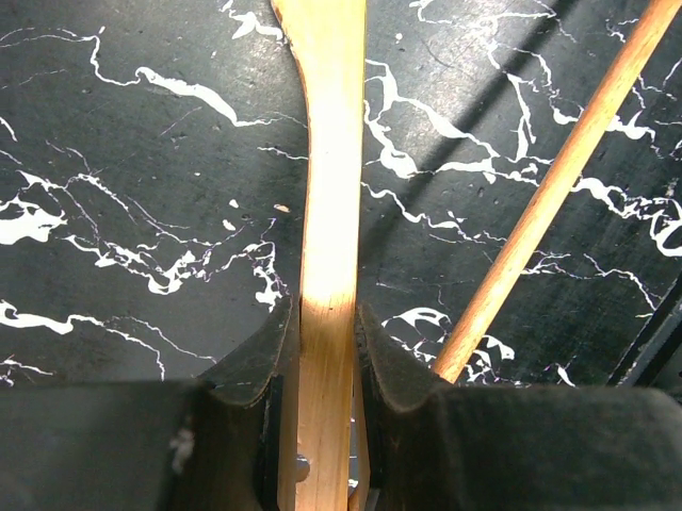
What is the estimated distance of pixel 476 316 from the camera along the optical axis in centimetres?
14.6

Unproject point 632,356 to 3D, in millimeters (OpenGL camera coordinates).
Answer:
(190, -62, -262)

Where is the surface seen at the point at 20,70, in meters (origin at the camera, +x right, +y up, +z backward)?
(-0.141, 0.084, -0.186)

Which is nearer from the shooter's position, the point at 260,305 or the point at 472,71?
the point at 472,71

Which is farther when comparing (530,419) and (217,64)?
(217,64)

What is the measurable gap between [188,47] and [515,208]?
0.181 metres

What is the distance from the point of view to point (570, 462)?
0.030m

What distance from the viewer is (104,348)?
9.15 inches

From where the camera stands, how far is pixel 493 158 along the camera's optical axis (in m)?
0.215

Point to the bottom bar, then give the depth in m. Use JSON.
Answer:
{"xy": [554, 181], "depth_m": 0.137}

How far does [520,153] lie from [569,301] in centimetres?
9.5

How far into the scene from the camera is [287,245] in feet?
0.725

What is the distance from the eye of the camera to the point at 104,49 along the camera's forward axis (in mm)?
186

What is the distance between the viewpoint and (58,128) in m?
0.195

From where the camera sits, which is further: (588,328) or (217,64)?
(588,328)

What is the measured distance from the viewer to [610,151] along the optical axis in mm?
218

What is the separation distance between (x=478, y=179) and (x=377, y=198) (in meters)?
0.054

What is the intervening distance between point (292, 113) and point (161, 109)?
0.061 meters
